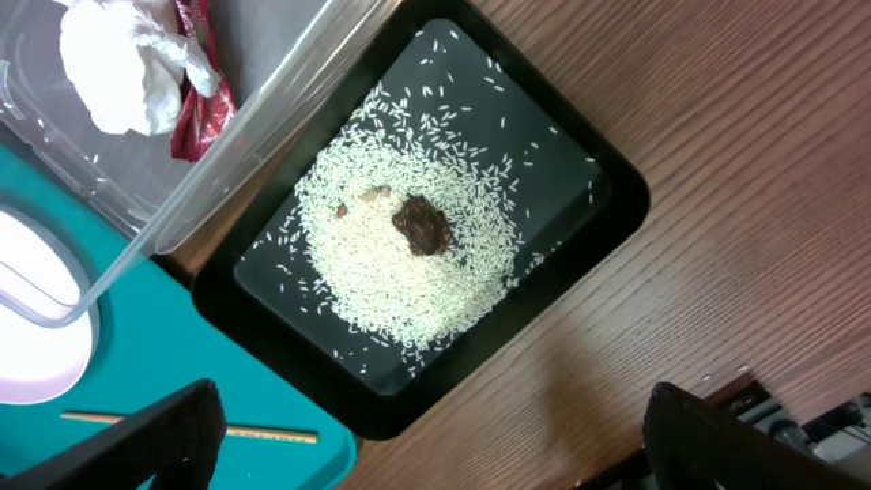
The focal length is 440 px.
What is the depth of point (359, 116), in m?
0.295
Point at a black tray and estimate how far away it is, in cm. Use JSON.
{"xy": [304, 345], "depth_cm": 35.6}
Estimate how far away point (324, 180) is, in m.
0.312
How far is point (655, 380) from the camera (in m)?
0.346
